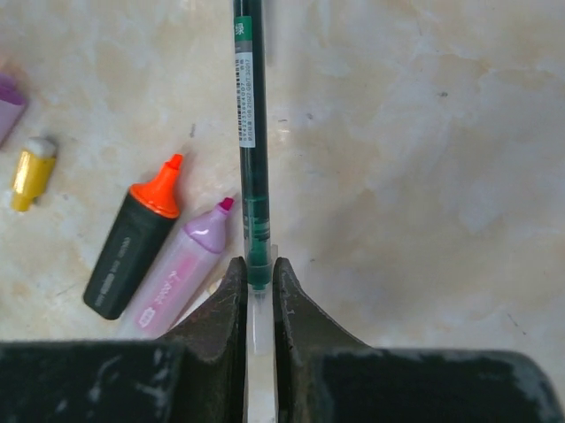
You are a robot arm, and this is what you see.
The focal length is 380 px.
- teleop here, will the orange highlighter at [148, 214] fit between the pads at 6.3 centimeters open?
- yes
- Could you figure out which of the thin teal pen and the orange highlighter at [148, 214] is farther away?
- Of the pair the thin teal pen and the orange highlighter at [148, 214], the one farther out is the orange highlighter.
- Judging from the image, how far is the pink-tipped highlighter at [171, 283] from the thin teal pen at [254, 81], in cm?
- Going straight from the pink-tipped highlighter at [171, 283] to the thin teal pen at [254, 81] covers 10.8 centimeters.
